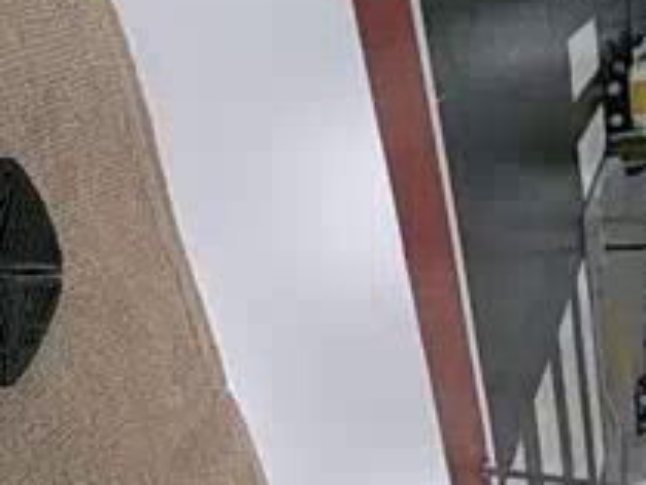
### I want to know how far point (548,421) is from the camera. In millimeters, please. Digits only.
4751

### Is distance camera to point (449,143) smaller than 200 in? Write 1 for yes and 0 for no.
1

